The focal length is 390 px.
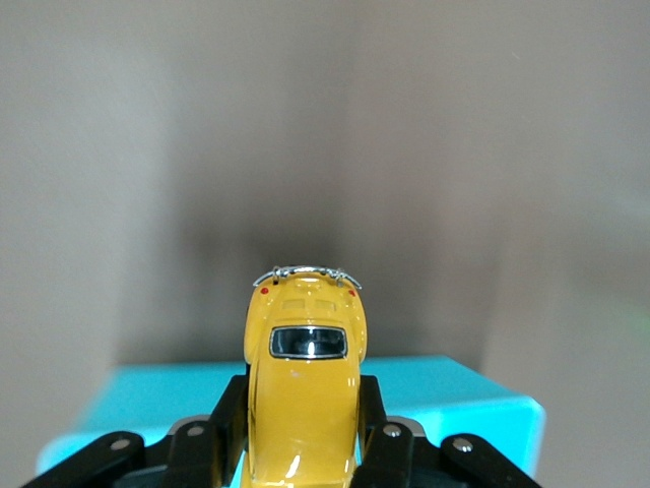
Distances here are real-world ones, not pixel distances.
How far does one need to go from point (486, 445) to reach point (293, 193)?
0.23 m

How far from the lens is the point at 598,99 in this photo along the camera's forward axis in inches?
15.53

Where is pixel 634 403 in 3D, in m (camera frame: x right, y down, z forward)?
(0.378, 0.191, 0.483)

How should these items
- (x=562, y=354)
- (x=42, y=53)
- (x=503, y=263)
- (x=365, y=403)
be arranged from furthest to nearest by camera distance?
(x=562, y=354), (x=503, y=263), (x=42, y=53), (x=365, y=403)

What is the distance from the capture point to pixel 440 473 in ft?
0.34

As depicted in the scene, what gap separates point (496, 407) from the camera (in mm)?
280

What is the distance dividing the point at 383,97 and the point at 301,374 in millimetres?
258

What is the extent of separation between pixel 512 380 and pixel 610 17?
1.232 ft

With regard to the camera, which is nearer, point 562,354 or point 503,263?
point 503,263

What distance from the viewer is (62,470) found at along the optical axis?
97 mm

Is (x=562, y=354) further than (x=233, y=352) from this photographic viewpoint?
Yes

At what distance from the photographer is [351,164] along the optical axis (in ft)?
1.05

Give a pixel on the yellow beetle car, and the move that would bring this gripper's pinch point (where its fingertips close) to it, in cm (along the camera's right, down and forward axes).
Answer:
(303, 390), offset (0.2, -1.5, -3.5)

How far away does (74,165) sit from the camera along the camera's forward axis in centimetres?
25.9

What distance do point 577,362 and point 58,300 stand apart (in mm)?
506

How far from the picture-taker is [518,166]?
375 millimetres

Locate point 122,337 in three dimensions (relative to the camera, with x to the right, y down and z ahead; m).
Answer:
(-0.149, 0.064, 0.284)

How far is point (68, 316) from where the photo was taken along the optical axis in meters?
0.27
